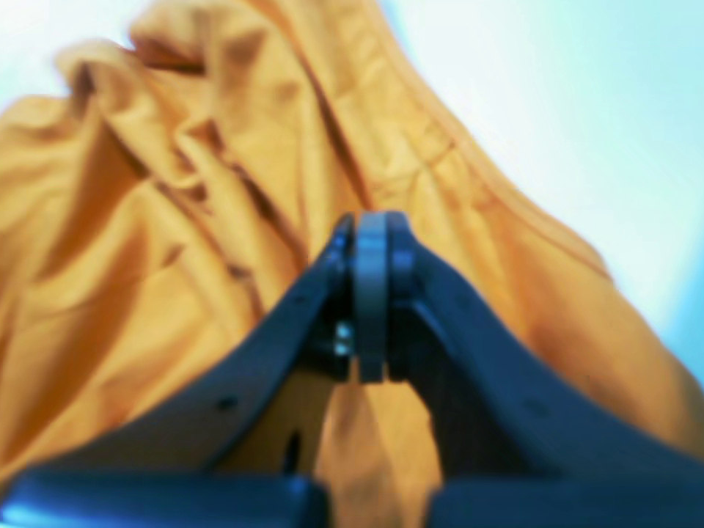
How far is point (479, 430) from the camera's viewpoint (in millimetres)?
61

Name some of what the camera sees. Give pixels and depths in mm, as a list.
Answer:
- t-shirt (92, 256): 213 mm

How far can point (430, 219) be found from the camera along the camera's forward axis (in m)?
0.168

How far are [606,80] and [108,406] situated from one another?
0.278m

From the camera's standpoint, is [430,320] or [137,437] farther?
[430,320]

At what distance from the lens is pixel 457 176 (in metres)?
0.177

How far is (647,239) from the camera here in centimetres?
15.9

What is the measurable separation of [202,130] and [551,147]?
0.552 feet

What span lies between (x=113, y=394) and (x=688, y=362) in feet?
0.808

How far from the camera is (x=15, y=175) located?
0.795ft

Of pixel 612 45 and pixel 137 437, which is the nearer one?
pixel 137 437

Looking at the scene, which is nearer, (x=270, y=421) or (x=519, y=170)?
(x=270, y=421)

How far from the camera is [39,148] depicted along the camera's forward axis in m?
0.243

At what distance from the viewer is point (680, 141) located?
164mm

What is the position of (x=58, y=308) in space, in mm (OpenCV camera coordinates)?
(-145, 22, 209)

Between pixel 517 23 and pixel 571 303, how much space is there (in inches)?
5.87

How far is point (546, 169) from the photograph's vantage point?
17.8cm

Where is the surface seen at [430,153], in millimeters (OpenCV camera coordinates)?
(36, -50, 182)
